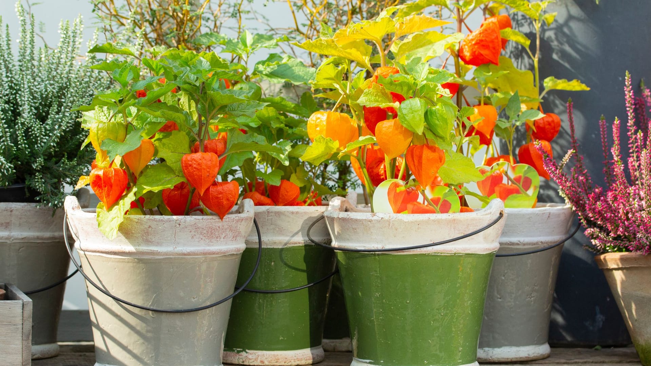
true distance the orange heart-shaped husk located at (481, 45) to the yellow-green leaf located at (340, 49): 20.5 cm
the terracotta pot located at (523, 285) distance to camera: 110.4 cm
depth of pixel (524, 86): 116.1 cm
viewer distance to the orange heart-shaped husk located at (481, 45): 110.4 cm
